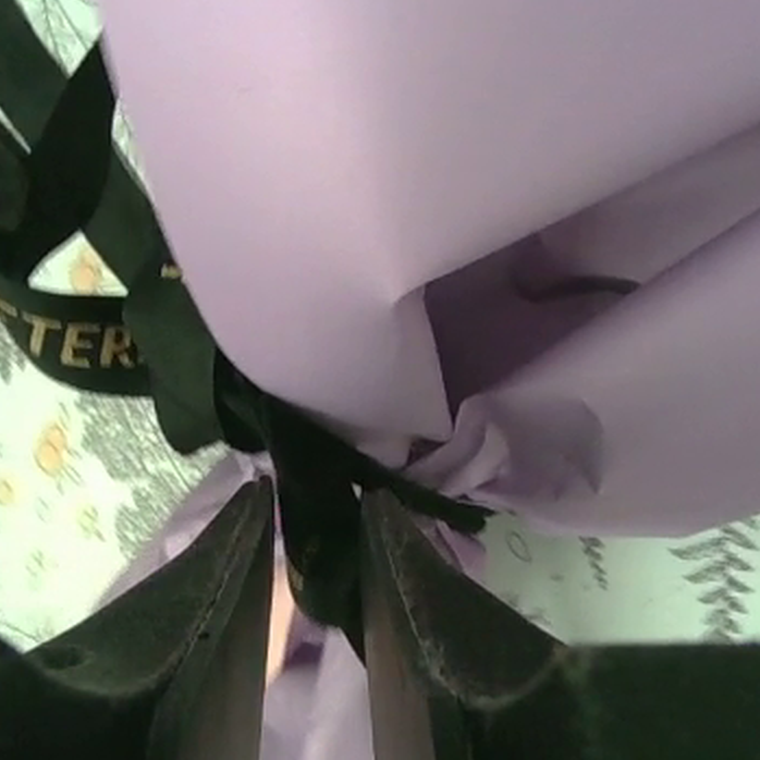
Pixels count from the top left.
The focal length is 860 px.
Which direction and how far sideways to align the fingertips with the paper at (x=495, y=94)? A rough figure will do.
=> Right by 2 centimetres
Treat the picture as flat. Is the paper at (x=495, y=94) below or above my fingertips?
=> Above
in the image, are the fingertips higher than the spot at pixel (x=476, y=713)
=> Yes
